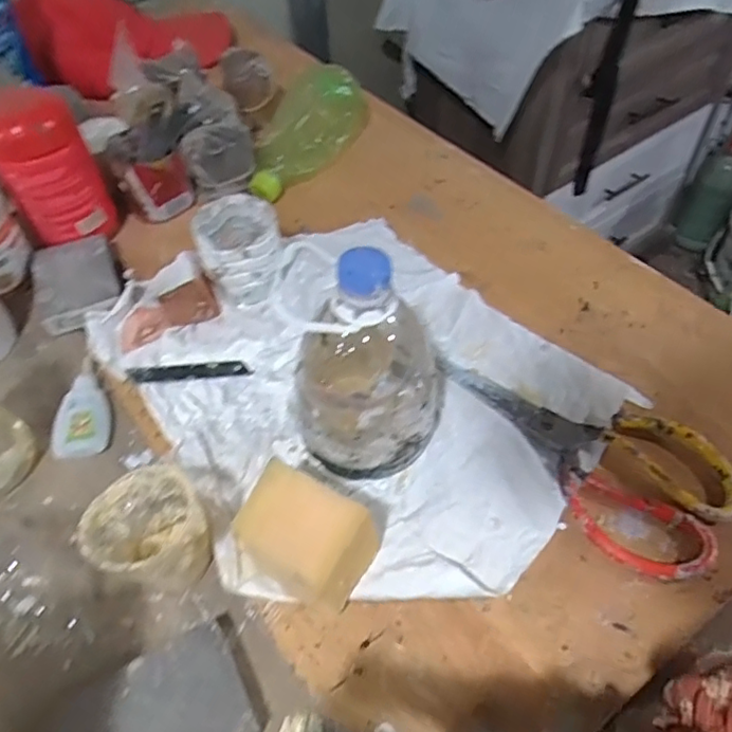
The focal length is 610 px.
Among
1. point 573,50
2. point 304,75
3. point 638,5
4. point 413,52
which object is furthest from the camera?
point 413,52

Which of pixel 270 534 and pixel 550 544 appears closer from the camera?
pixel 270 534

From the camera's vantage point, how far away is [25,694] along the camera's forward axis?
35.8 cm

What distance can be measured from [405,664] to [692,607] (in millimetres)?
184

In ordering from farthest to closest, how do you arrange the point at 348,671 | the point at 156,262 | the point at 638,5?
1. the point at 638,5
2. the point at 156,262
3. the point at 348,671

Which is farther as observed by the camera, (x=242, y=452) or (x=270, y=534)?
(x=242, y=452)

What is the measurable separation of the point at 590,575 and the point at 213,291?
1.259 feet

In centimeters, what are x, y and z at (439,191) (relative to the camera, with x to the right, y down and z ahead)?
(7.9, -18.8, 65.4)

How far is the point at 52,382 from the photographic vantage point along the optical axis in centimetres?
51.6

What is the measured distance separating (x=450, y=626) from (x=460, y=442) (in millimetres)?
135

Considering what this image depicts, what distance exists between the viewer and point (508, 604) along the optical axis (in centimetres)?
38.7

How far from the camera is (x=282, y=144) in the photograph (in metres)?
0.676

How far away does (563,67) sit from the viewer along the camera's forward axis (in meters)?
0.941

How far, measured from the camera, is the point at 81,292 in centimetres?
54.2

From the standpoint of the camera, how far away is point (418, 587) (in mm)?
387

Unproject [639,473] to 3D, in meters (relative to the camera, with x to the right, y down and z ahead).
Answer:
(0.198, 0.078, 0.440)

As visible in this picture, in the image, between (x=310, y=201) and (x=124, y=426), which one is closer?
(x=124, y=426)

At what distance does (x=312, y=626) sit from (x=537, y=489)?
7.05 inches

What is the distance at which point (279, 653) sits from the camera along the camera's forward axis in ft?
1.233

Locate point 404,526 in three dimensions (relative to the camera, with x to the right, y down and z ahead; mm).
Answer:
(27, 111, 420)

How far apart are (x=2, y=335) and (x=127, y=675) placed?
0.326 meters

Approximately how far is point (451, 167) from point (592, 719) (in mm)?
536

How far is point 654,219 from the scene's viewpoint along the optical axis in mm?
1629
